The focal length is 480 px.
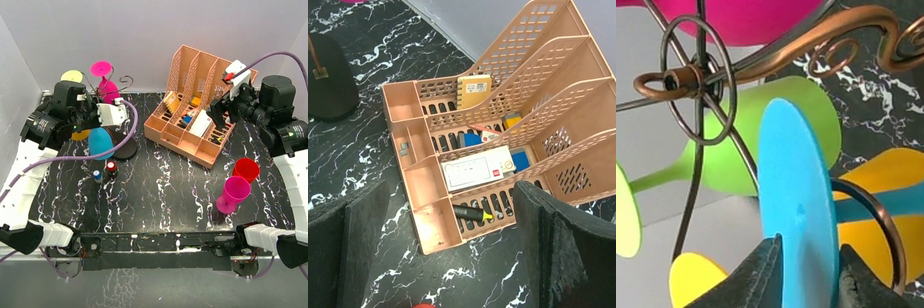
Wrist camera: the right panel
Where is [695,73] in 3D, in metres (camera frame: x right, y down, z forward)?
(-0.031, -0.034, 0.214)

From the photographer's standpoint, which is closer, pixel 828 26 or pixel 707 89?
pixel 707 89

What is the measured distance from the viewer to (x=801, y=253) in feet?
0.486

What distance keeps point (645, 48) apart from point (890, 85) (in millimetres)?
295

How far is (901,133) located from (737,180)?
25.5cm

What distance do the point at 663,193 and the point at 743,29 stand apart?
45.1 centimetres

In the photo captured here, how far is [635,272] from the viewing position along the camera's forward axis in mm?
654

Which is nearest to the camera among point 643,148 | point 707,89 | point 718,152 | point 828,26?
point 707,89

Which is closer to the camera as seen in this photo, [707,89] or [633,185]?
[707,89]

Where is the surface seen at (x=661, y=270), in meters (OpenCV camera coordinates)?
(-0.148, 0.159, 0.662)

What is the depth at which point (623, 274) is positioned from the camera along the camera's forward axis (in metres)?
0.649

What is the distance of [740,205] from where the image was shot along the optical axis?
0.811 metres

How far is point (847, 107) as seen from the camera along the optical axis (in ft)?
1.911

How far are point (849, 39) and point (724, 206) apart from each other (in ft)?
1.255

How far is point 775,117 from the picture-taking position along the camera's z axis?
0.159 m

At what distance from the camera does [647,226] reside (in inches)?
28.99

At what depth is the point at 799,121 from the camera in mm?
138

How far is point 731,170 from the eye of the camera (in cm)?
33.4

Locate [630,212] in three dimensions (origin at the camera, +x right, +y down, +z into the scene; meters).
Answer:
(-0.077, 0.033, 0.273)

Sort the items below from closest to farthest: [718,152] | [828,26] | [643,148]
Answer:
[828,26]
[718,152]
[643,148]

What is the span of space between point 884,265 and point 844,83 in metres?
0.351

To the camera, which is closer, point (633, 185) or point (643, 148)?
point (633, 185)

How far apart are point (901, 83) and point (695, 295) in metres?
0.363
